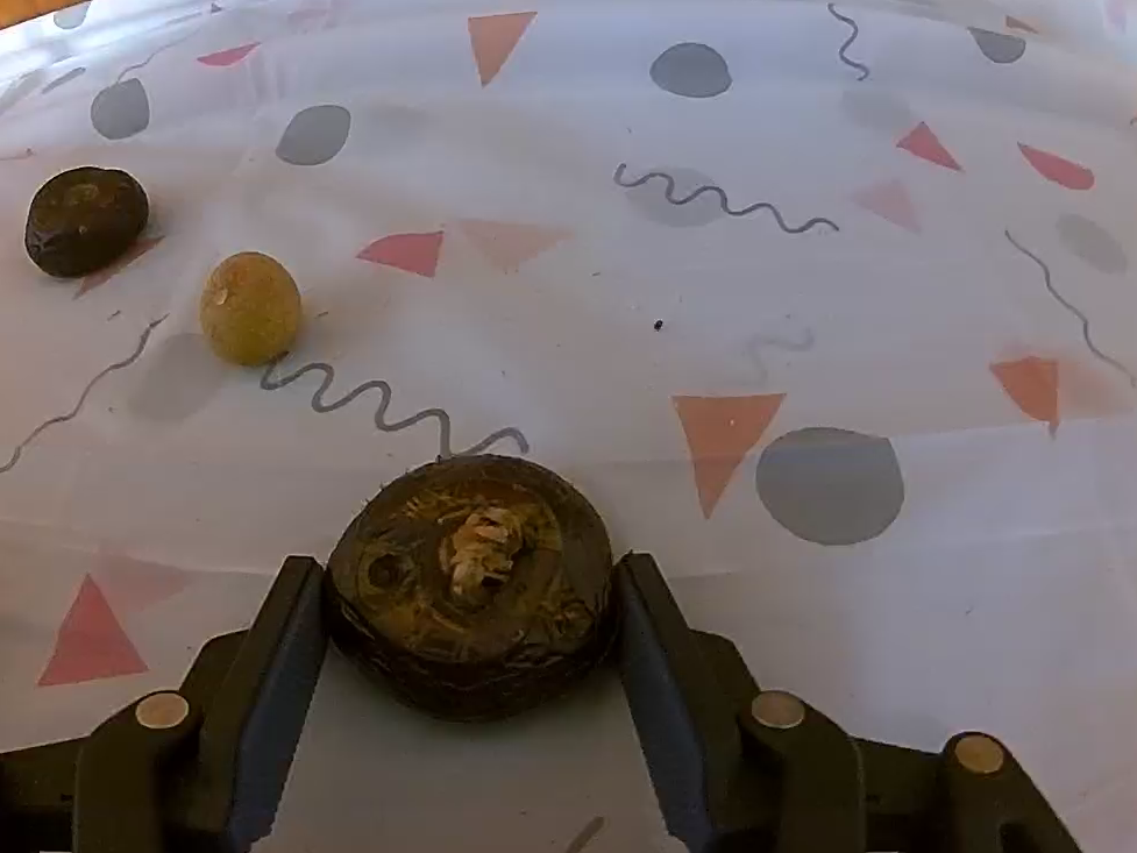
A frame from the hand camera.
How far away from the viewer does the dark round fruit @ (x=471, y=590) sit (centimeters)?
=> 9.9 cm.
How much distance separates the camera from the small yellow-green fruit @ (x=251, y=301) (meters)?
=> 0.161 m.
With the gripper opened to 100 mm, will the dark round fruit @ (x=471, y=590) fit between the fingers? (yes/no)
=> Yes.
